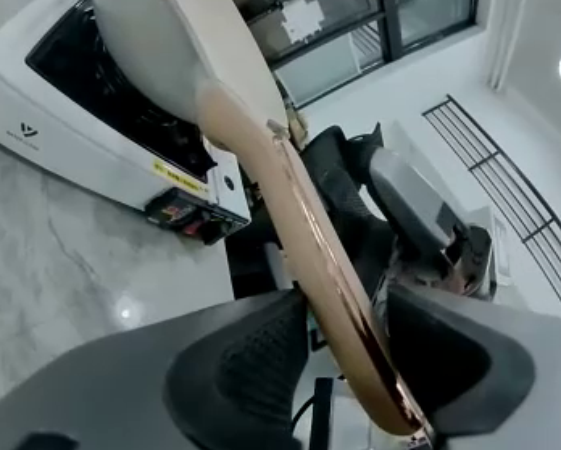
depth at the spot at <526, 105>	2.78 m.
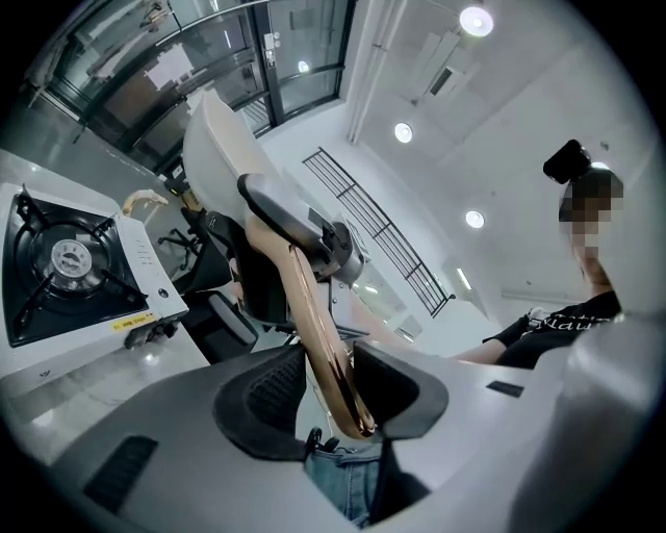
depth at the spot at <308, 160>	4.08 m.
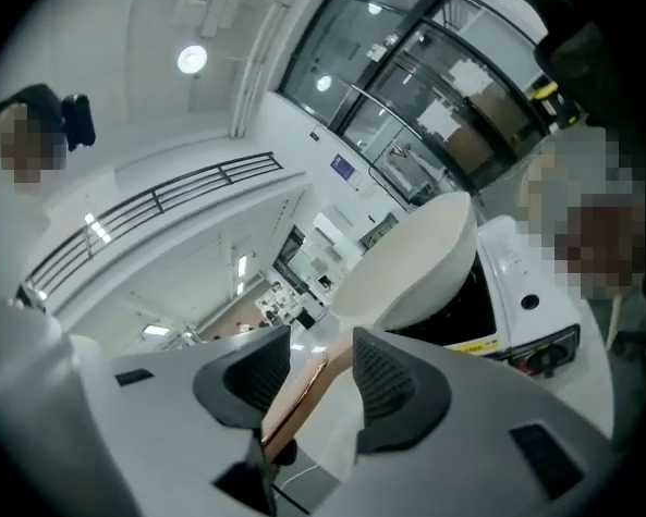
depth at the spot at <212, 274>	3.66 m.
